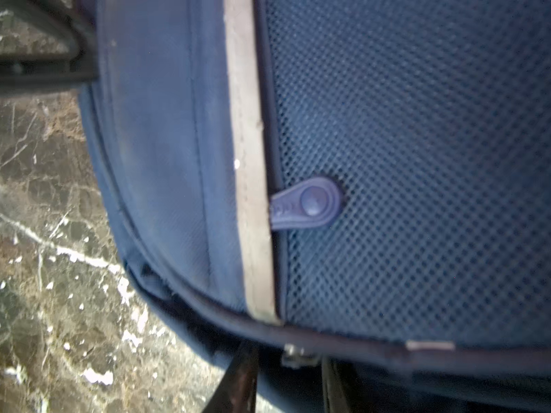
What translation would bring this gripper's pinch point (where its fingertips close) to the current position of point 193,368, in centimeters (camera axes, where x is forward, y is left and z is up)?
(7.2, 6.2, -5.4)

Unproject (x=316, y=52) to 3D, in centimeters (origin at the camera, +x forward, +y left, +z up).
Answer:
(6.3, -1.1, 3.9)

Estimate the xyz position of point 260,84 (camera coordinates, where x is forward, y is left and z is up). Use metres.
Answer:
(0.067, 0.004, 0.032)

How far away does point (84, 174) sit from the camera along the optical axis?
0.752ft

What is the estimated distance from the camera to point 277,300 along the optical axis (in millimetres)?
65

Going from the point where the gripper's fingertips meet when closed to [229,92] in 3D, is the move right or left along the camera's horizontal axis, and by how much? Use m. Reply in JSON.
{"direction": "left", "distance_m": 0.017}

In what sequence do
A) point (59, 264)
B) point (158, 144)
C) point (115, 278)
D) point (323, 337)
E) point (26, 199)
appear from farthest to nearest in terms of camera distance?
1. point (26, 199)
2. point (59, 264)
3. point (115, 278)
4. point (158, 144)
5. point (323, 337)

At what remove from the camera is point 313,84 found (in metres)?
0.063

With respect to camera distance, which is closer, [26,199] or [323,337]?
[323,337]

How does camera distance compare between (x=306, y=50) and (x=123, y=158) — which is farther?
(x=123, y=158)

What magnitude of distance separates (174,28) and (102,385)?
0.796ft

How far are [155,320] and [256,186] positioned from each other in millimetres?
168

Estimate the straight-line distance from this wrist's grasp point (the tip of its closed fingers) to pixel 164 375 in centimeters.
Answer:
13.2

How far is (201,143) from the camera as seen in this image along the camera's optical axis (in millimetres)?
75

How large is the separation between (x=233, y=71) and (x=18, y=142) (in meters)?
0.339

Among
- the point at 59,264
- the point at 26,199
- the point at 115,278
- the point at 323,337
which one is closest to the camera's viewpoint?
the point at 323,337

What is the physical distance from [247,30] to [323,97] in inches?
1.13

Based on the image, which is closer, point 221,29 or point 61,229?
point 221,29

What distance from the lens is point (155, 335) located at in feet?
0.587

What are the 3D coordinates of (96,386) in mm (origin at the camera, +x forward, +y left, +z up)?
(190, 144, -136)

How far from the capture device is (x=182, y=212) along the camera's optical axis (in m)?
0.079

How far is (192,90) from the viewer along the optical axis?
77 mm

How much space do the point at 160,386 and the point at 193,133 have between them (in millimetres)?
183

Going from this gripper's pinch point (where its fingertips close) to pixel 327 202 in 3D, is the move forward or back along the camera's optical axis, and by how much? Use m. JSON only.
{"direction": "back", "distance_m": 0.034}

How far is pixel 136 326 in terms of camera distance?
0.610 ft

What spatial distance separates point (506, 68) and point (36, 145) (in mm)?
370

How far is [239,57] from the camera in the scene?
6.7cm
